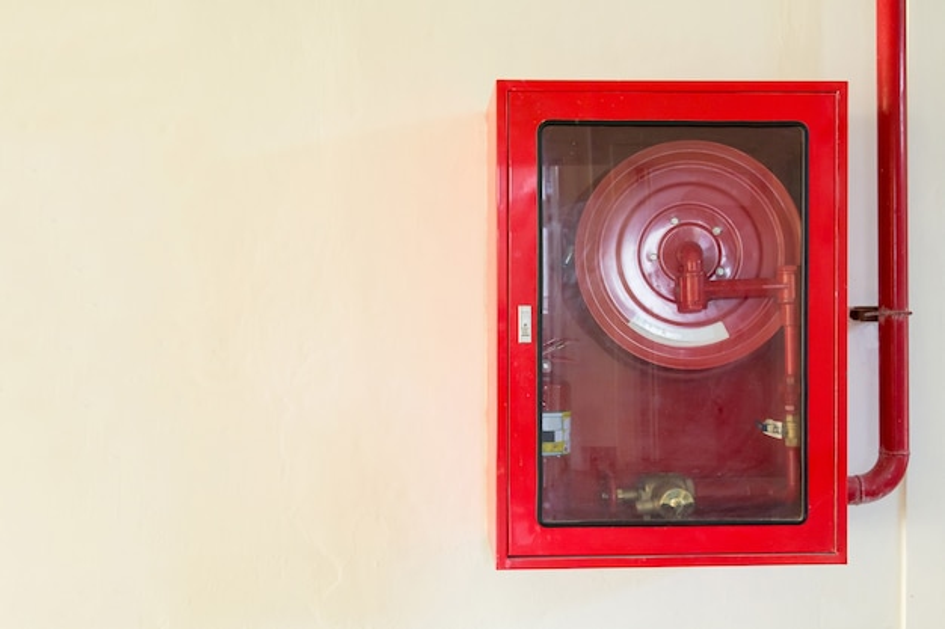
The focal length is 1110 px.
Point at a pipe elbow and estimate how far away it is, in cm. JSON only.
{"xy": [877, 478], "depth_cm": 259.1}
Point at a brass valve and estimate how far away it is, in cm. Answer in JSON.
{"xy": [661, 497], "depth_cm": 245.2}
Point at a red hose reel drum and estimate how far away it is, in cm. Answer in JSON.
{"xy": [672, 222], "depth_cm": 247.9}
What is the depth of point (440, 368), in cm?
266.1
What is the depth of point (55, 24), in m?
2.638
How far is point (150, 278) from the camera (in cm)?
264.5
